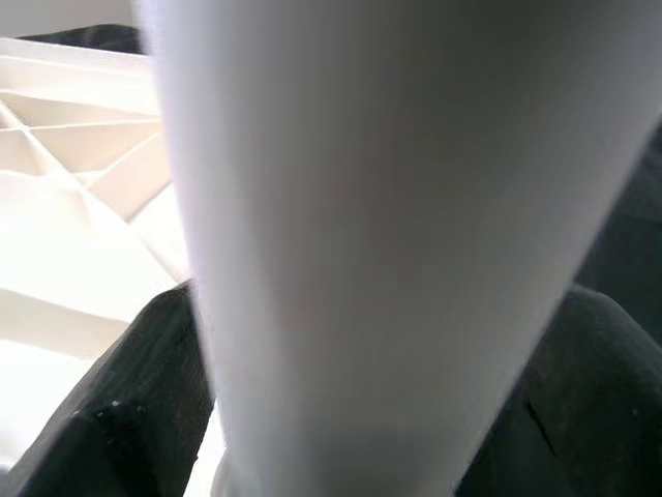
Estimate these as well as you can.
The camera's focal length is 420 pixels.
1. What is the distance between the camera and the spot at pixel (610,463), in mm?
62 millimeters
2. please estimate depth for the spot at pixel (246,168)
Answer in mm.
51 millimeters
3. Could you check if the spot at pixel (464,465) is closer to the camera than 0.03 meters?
No
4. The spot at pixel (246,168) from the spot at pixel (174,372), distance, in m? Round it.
0.03 meters
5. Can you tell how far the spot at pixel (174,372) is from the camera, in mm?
63 millimeters
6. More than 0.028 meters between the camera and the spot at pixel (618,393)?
Yes
